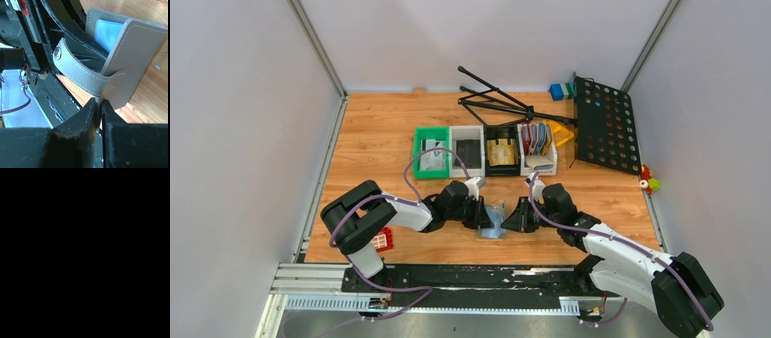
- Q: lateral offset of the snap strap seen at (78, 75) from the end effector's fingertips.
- 1.5cm left.
